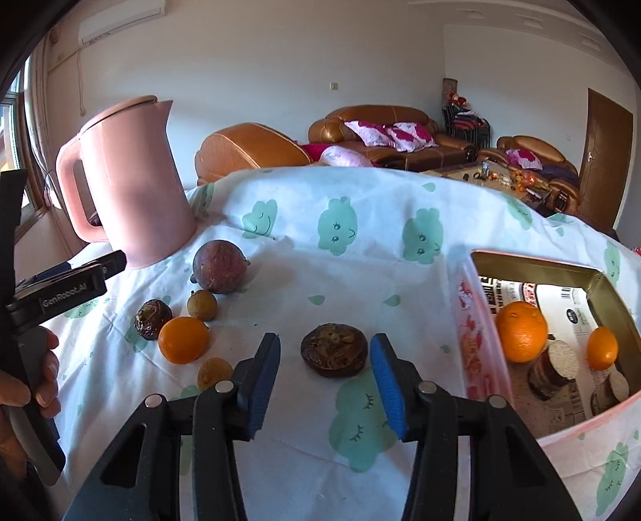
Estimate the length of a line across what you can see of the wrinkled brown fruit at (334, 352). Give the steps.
Physical size ≈ 3.5 cm
Endpoints: (334, 323), (334, 378)
Size in the image = 378 − 323 = 55 px
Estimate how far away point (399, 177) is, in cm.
24.5
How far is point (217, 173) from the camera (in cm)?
133.2
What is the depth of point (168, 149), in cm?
24.6
